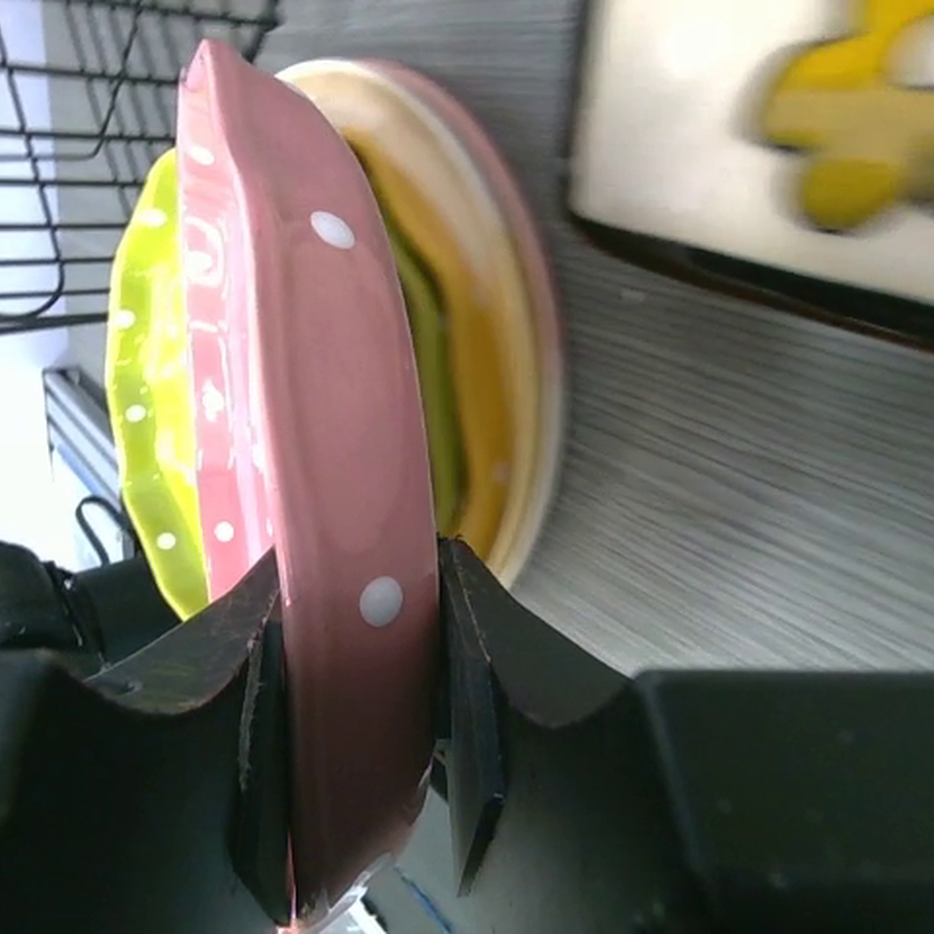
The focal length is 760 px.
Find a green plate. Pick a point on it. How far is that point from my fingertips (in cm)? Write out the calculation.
Where the fingertips would meet: at (377, 558), depth ≈ 14.9 cm
Green plate: at (148, 388), depth ≈ 32.1 cm
Forward = object depth − fingertip depth = 32.1 − 14.9 = 17.2 cm
Right of the fingertips ≈ -10.0 cm
Down from the fingertips ≈ -5.1 cm
Distance = √(forward² + right² + down²) = √(17.2² + (-10.0)² + (-5.1)²) = 20.5 cm
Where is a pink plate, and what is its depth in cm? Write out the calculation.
Position in the image: (279, 195)
Edges: (273, 78), (354, 883)
Size in pixels = √((354 − 273)² + (883 − 78)²) = 809 px
Real size ≈ 13.4 cm
Depth = focal length × real size ÷ size in pixels = 760 × 13.4 ÷ 809 = 12.6 cm
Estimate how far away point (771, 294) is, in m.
0.125
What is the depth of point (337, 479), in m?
0.107
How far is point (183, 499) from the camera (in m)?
0.322
